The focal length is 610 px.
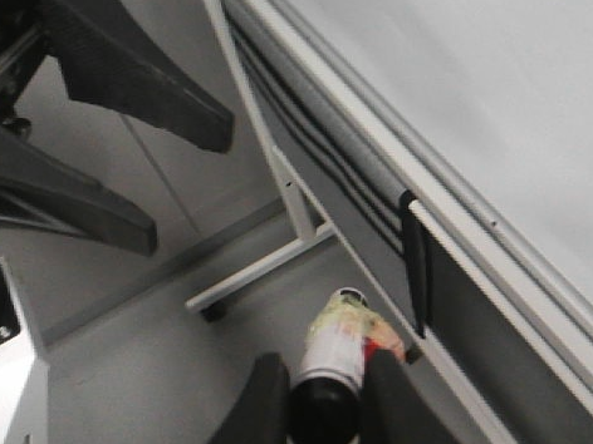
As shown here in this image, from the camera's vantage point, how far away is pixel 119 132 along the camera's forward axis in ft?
3.497

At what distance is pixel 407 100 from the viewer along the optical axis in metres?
0.399

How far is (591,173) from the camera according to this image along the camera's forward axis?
259 millimetres

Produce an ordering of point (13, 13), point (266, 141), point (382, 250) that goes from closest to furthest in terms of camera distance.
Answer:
point (13, 13) < point (382, 250) < point (266, 141)

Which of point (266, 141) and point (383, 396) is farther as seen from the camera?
point (266, 141)

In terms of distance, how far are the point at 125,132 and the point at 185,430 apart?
0.597m

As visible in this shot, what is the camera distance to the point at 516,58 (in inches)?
10.45

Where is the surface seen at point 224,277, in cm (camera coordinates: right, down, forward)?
(-16.5, 12.8, 141.8)

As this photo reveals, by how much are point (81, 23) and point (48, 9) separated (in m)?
0.012

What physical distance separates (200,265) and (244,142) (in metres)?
0.379

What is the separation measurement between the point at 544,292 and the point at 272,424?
1.058 ft

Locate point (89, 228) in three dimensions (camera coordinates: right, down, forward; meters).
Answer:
(-0.060, 0.002, 0.185)

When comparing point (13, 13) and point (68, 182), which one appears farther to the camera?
point (13, 13)

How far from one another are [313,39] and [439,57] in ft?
0.672

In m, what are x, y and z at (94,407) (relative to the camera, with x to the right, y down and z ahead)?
(-0.420, 0.388, 1.313)

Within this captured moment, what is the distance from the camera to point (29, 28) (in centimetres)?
21.4

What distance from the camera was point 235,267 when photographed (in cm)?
142.7

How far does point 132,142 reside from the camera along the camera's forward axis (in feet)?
3.593

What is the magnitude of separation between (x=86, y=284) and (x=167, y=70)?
47.86 inches

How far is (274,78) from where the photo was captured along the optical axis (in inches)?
27.69

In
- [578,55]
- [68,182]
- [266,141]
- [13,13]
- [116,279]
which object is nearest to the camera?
[68,182]

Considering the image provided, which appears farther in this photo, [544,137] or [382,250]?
[382,250]

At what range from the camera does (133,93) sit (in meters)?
0.215
